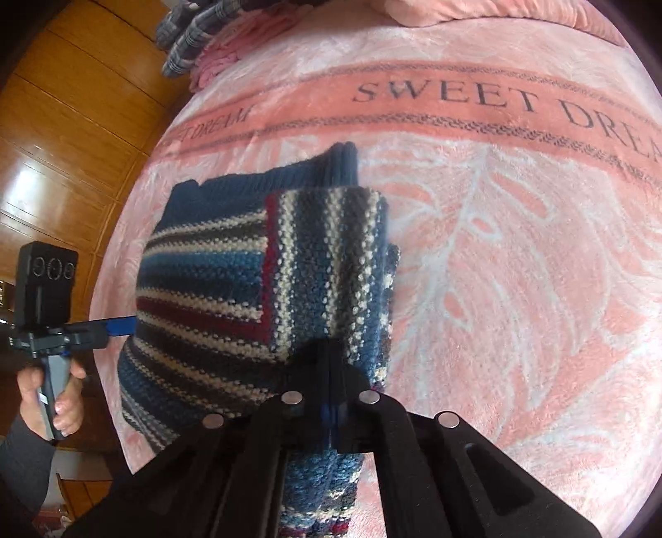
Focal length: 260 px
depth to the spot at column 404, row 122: 18 cm
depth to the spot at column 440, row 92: 17 cm
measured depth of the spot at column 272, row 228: 13 cm
